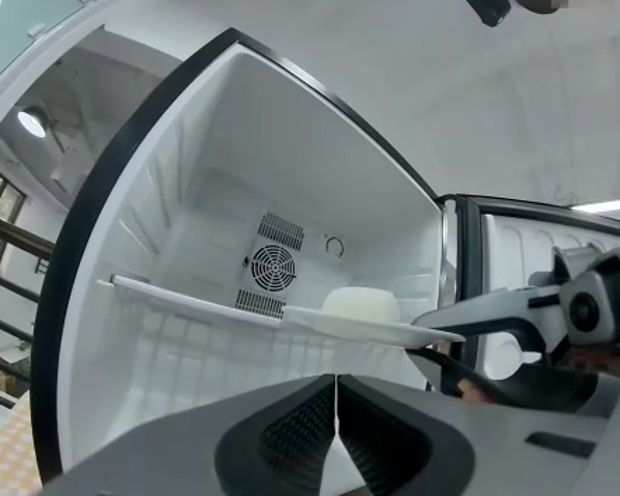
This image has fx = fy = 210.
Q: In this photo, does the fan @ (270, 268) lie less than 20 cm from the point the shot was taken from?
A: No
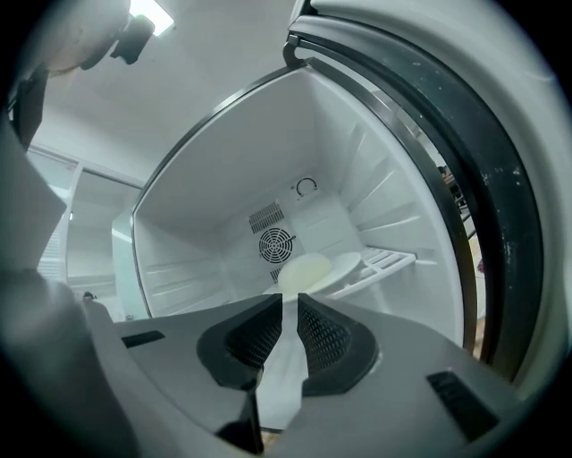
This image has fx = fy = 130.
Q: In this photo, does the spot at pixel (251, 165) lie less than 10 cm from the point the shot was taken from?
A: No
